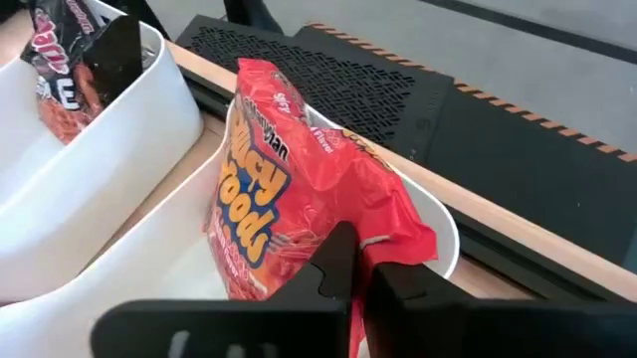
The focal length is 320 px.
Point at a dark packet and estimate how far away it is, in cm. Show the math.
Pixel: (83, 55)
Edges: (38, 72), (140, 72)
Apparent size = 140 − 38 = 102 px
Actual size ≈ 6.1 cm
Distance from the camera = focal length × actual size / apparent size = 320 × 6.1 / 102 = 19.1 cm
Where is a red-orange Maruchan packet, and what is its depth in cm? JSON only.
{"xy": [306, 179], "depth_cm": 11.6}
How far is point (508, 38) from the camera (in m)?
1.366
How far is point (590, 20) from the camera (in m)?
1.366
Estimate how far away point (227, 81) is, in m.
0.273
